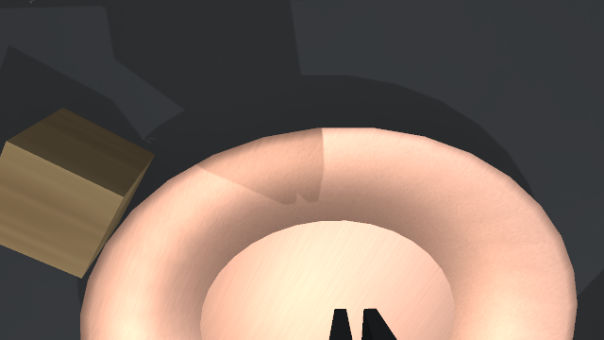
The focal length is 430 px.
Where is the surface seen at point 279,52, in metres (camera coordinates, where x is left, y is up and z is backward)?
(0.006, 0.034, -0.123)

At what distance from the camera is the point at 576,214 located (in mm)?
150

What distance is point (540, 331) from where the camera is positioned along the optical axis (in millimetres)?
152

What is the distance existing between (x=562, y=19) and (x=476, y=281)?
0.288ft

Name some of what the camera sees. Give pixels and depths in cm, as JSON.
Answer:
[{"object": "cube", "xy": [66, 189], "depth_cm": 10.6}]

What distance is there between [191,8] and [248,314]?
0.346 ft

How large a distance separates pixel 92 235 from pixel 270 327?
7.6cm

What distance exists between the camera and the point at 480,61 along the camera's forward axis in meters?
0.13

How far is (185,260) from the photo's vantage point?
5.43 inches

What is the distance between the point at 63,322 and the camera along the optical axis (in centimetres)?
15.9

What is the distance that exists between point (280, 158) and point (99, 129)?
5.6cm

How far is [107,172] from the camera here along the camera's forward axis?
0.11m

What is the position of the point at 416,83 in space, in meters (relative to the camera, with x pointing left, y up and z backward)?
(-0.034, 0.026, -0.129)

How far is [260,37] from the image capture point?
0.12m

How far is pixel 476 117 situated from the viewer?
0.439 feet

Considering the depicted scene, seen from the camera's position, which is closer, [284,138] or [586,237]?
[284,138]

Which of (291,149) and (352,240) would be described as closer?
(291,149)
